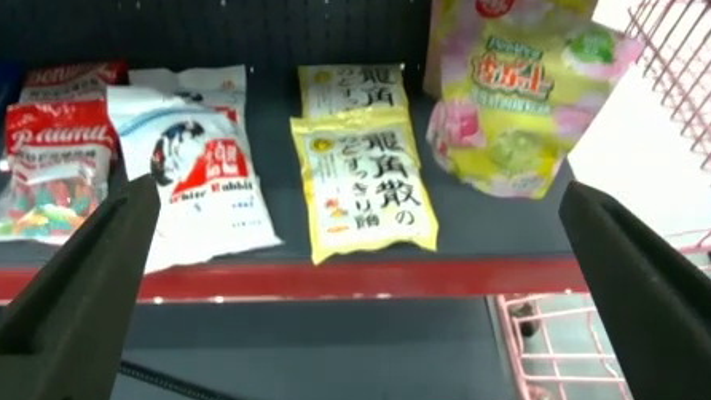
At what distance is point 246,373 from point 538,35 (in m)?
0.63

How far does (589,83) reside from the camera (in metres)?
0.46

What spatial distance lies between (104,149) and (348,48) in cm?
31.2

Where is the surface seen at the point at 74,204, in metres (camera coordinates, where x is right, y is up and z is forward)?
(-0.278, -0.005, 0.501)

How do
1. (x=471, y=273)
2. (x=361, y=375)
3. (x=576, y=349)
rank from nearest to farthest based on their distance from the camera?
(x=471, y=273)
(x=361, y=375)
(x=576, y=349)

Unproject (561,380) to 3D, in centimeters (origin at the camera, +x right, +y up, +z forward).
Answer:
(33.8, -29.5, 86.1)

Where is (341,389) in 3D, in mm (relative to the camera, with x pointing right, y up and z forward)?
(-20, -294, 798)

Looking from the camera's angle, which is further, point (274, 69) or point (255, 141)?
point (274, 69)

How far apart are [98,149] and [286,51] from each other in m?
0.26

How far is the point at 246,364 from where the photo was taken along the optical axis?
32.13 inches

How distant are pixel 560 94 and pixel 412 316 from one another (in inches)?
19.86

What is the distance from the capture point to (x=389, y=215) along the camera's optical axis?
514 millimetres

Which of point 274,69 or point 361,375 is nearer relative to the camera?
point 274,69

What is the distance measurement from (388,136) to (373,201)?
93 mm

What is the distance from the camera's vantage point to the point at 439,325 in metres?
0.87

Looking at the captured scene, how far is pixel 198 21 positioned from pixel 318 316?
49.8 cm

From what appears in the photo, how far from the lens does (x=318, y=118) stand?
60.3cm

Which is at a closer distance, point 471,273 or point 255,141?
point 471,273

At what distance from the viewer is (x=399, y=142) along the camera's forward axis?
58.0 centimetres

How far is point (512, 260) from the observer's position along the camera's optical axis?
529 mm

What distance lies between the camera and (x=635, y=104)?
1.47 m

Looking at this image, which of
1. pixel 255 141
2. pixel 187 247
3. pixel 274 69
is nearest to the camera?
pixel 187 247

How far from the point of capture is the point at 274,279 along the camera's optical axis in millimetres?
497
